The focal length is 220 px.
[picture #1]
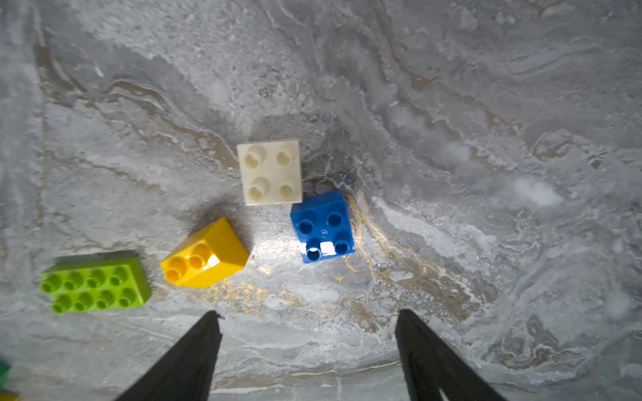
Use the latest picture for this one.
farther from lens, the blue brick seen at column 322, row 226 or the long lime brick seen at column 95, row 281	the long lime brick
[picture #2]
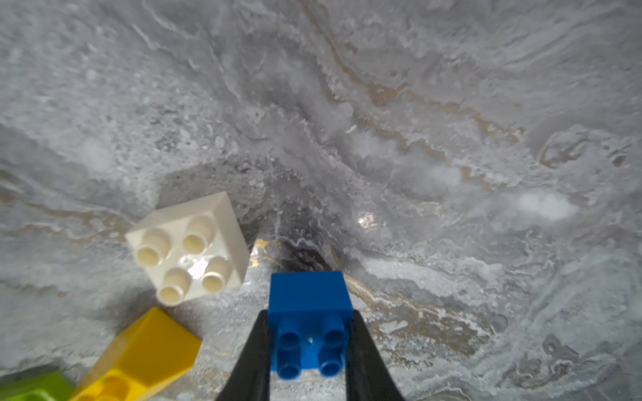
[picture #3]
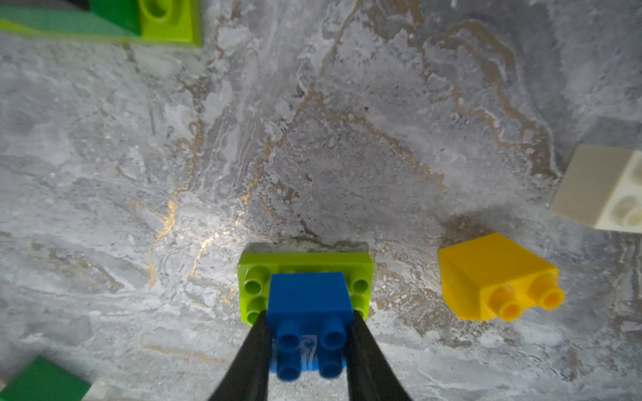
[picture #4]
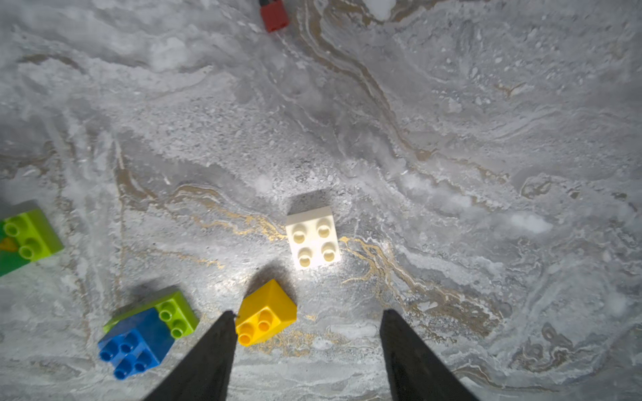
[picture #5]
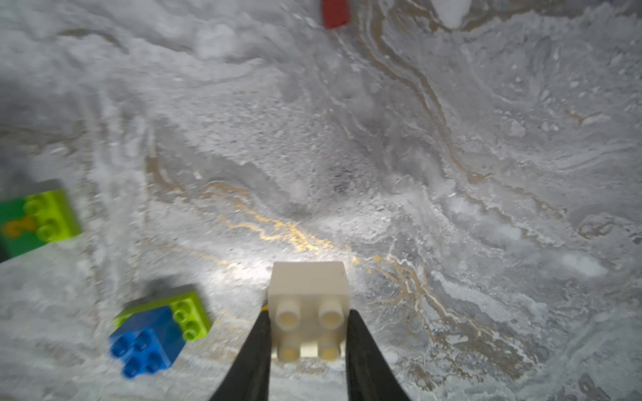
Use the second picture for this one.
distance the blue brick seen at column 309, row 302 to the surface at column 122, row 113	3.7 inches
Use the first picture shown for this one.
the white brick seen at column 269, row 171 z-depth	4.6 inches
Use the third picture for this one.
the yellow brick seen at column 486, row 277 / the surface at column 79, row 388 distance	8.5 inches
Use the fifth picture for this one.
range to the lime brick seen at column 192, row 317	6.4 inches
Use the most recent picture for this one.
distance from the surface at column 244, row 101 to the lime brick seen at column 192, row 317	5.7 inches
